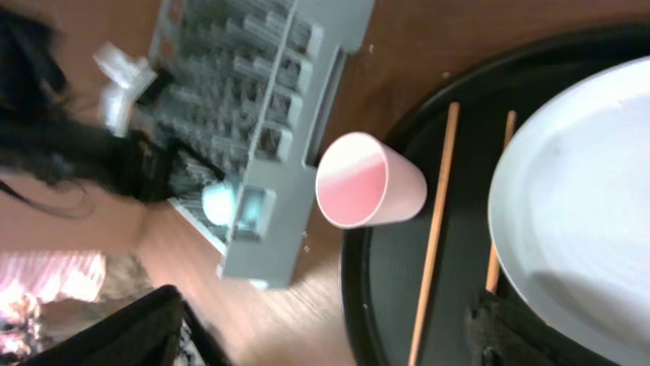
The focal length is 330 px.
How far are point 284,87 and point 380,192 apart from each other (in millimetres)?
155

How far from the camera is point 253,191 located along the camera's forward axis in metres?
0.374

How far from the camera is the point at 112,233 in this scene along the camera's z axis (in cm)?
86.6

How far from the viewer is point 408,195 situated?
279 millimetres

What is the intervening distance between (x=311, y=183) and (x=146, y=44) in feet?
2.048

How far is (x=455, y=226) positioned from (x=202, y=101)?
0.529m

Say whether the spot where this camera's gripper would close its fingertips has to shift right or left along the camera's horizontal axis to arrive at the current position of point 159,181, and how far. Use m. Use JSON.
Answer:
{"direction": "left", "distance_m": 0.153}

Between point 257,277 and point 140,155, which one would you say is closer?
point 140,155

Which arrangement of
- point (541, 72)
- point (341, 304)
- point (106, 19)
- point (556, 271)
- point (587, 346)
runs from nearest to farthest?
point (587, 346)
point (556, 271)
point (541, 72)
point (341, 304)
point (106, 19)

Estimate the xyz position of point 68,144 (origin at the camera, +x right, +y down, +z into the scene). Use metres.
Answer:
(-0.212, -0.031, 0.272)

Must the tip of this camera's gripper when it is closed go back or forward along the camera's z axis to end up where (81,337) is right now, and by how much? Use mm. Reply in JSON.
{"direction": "back", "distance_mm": 31}

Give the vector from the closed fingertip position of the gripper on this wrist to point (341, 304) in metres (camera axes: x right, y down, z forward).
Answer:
(0.021, 0.092, 0.248)

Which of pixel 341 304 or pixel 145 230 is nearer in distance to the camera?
pixel 341 304

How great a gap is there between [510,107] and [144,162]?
326 mm

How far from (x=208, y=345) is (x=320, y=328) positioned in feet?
0.907

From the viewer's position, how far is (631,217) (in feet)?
0.686

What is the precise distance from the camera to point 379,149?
278 mm

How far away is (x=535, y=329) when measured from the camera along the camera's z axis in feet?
0.221

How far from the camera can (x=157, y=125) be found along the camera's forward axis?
74.0cm

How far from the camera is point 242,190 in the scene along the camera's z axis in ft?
1.182

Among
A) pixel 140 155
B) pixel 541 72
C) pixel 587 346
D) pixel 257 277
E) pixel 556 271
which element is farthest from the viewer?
pixel 257 277

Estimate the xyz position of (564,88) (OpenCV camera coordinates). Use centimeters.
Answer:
(18.2, -7.0, 24.5)

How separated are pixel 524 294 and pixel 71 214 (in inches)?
36.91

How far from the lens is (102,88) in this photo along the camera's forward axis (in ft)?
2.432

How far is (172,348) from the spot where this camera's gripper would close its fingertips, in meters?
0.043

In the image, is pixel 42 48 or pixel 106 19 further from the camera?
pixel 106 19

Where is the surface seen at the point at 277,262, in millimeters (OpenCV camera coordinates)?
(-56, 102, 416)
